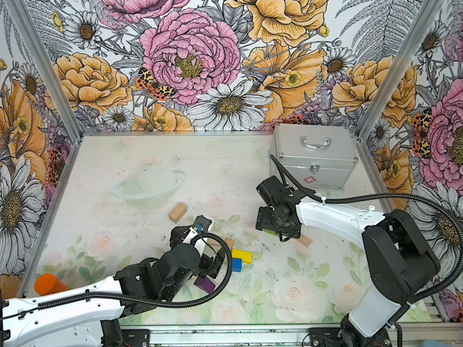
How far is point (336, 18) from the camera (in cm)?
92.1
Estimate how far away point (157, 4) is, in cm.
89.0
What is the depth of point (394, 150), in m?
1.084
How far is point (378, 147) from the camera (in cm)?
117.9
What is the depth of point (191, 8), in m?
0.898
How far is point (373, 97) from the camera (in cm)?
114.8
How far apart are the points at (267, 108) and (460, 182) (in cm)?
63.9
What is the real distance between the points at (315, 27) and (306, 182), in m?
0.506
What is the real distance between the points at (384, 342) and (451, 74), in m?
0.737
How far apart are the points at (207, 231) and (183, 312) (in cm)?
30.2
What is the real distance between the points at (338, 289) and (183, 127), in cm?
80.4
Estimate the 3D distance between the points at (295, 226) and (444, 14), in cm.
73.5
